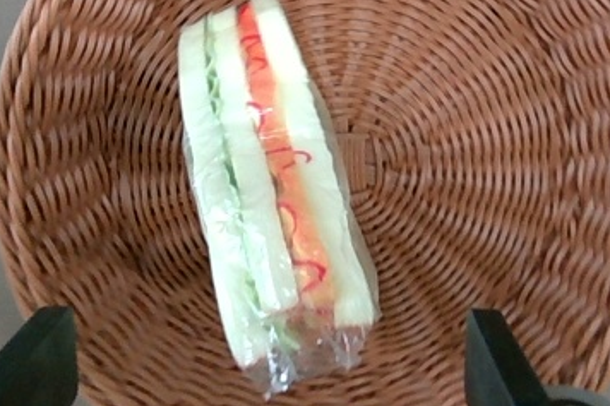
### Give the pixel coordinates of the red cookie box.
red cookie box not found

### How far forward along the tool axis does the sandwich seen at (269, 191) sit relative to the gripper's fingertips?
80 mm

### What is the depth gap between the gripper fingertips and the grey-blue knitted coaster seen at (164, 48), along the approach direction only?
not in frame

